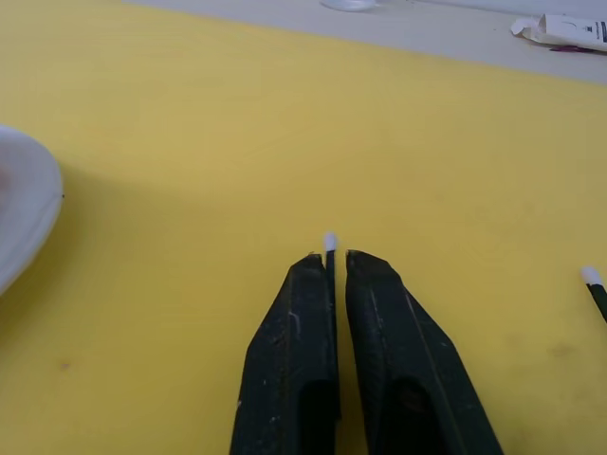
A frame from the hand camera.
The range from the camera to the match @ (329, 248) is 10.3 centimetres.
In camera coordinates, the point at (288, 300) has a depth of 7.3 centimetres.
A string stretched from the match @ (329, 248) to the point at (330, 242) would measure 0.3 centimetres.
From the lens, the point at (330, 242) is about 10.6 centimetres away.
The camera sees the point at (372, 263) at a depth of 8.8 centimetres.
